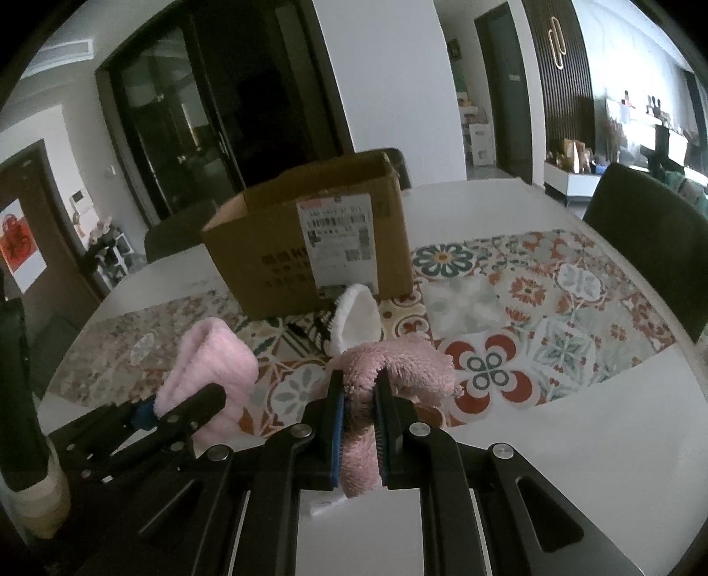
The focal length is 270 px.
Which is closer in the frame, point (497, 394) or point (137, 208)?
point (497, 394)

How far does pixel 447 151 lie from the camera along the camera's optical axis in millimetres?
1264

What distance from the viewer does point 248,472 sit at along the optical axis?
0.06 meters

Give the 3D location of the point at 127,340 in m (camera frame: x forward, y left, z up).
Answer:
(0.440, 0.508, -0.077)

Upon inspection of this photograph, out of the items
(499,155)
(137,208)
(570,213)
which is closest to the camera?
(570,213)

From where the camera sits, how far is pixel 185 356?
153mm

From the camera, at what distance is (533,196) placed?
1.615 feet

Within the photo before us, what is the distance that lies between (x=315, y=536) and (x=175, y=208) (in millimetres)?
2129

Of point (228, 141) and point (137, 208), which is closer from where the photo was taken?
point (228, 141)

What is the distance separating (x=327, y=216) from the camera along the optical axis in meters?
0.27

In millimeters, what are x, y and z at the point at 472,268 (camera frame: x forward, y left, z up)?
(354, -160, 51)

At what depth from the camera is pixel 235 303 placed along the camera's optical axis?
42.6 centimetres

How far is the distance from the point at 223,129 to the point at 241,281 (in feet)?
5.04

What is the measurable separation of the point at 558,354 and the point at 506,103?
11.286ft

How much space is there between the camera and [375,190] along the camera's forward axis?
0.25 m

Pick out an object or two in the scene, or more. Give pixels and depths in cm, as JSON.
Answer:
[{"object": "dusty pink fuzzy sock", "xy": [398, 368], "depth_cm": 12.2}, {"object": "round white table", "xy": [553, 443], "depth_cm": 16.2}]

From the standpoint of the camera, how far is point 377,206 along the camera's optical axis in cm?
26.0

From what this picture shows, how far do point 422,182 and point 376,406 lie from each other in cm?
152.5
